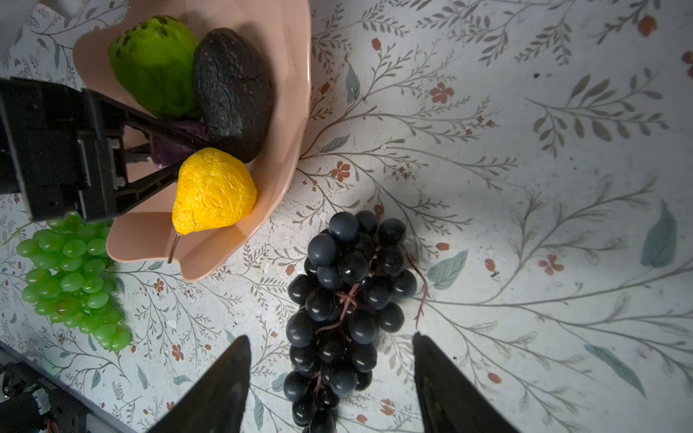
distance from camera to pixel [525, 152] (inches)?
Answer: about 6.2 in
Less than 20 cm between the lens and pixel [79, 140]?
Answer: yes
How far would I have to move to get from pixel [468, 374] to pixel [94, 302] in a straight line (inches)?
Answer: about 15.5 in
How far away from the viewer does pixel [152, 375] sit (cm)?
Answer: about 28.7 cm
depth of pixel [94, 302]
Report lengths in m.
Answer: about 0.285 m
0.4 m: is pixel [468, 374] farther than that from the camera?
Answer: no
